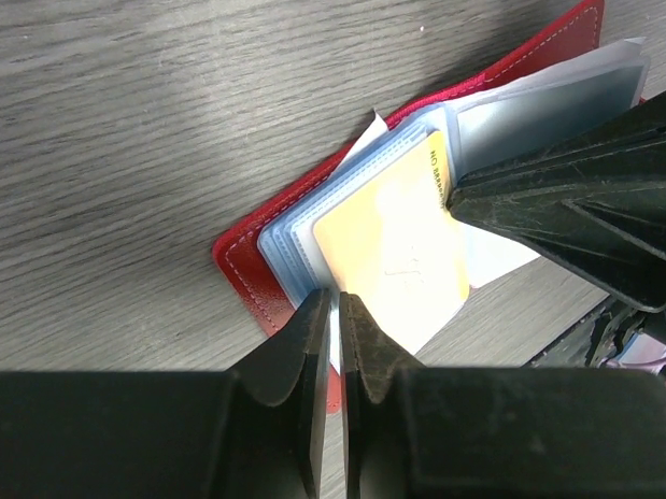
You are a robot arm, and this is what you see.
Is less or more of the card holder @ (569, 37) found on the photo's left half than on its right half? Answer: less
Someone facing the camera is told to glance toward the card holder @ (569, 37). With 12 o'clock straight ahead, should they glance nearer 3 o'clock or 9 o'clock? Answer: 9 o'clock
